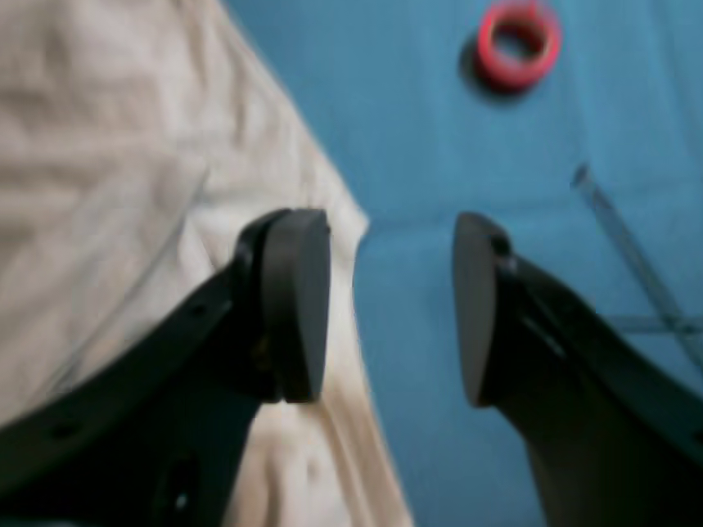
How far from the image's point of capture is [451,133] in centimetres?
25.2

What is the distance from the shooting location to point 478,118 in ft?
0.836

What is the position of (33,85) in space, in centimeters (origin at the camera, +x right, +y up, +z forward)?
(-16.5, 9.3, 24.7)

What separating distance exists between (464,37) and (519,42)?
0.034 m

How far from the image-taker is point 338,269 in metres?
0.233

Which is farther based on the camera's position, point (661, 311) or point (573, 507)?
point (661, 311)

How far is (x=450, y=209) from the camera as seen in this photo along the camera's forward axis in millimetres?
243

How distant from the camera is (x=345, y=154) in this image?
0.246m

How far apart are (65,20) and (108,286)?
0.491 ft

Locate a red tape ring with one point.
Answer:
[516,42]

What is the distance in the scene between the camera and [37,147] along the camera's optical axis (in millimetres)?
240

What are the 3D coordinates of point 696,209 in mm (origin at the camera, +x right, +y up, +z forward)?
(206, 33, 251)

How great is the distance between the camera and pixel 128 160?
0.240 metres

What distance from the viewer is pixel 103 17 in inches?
10.04

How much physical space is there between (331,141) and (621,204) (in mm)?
171

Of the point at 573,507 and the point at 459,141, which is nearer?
the point at 573,507

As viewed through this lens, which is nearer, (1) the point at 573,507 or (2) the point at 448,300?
(1) the point at 573,507
